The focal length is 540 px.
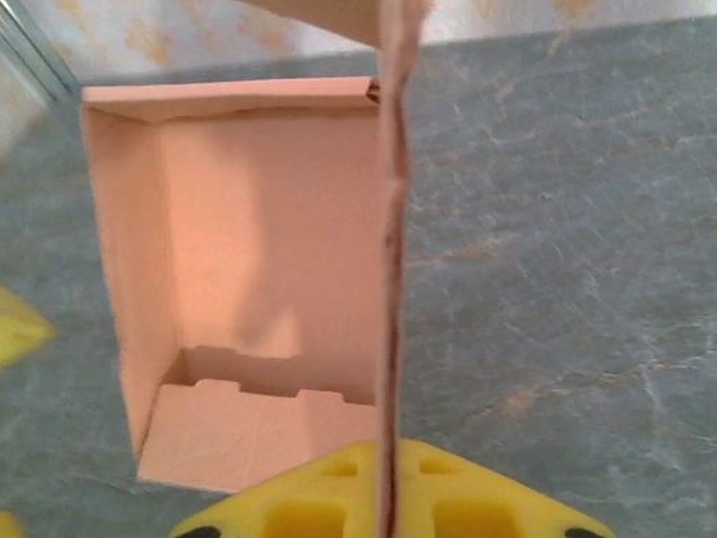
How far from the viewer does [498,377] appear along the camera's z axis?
0.885 ft

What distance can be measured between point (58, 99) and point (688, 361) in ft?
2.245

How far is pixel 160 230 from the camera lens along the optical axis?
22.6 centimetres

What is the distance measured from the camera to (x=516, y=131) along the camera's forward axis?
0.383 meters

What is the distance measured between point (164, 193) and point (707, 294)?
0.263 m

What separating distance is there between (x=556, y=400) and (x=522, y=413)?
18mm

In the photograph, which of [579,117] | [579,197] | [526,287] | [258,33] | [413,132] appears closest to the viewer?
[526,287]

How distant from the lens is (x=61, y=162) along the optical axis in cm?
54.0

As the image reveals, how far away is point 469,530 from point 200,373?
194mm

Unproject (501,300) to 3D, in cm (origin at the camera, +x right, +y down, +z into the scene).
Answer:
(8.0, 1.7, 29.8)

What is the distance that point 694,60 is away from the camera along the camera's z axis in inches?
14.89

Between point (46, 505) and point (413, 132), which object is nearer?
point (46, 505)

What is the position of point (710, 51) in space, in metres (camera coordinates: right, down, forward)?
(0.259, -0.160, 0.378)

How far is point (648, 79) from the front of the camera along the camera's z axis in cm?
37.9

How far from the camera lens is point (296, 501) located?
0.235 ft

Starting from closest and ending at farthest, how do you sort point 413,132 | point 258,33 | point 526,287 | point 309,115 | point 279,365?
point 309,115 < point 279,365 < point 526,287 < point 413,132 < point 258,33

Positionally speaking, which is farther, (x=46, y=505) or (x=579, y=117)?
(x=579, y=117)

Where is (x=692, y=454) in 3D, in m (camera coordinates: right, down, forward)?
(0.142, 0.079, 0.222)

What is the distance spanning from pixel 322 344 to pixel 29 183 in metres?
0.438

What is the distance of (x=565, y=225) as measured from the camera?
0.318 metres

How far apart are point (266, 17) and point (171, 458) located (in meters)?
0.441

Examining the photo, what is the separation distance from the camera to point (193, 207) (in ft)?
0.734

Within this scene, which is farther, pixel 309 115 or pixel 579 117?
pixel 579 117
